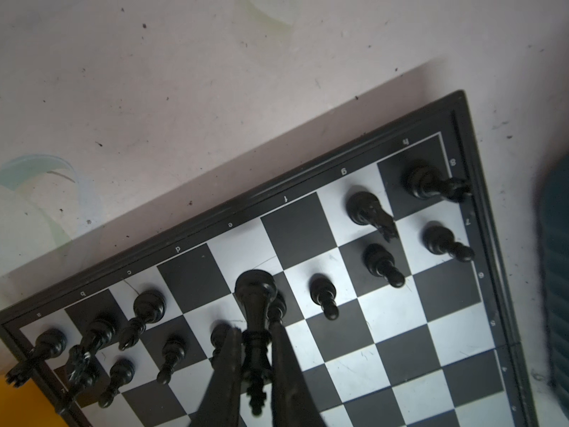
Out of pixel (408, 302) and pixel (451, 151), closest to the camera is pixel (451, 151).
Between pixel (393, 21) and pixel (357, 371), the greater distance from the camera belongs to pixel (357, 371).
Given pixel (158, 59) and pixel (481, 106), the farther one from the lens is pixel (481, 106).
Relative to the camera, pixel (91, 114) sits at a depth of 14 cm.
